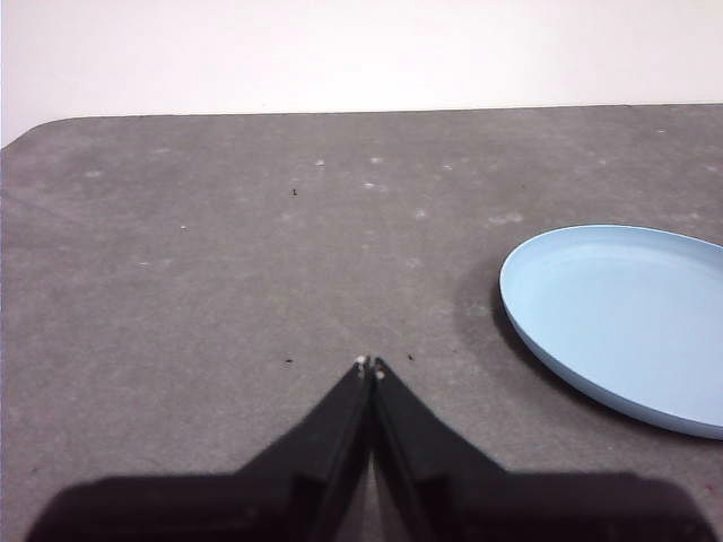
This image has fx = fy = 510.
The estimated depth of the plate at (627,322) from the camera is thirteen inches.
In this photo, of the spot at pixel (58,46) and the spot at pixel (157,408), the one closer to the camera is the spot at pixel (157,408).
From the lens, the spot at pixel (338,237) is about seventeen inches away.
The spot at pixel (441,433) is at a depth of four inches.
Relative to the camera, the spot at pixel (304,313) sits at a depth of fourteen inches.
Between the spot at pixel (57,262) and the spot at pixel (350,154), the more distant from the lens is the spot at pixel (350,154).
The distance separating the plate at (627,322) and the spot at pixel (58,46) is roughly twenty-nine inches.
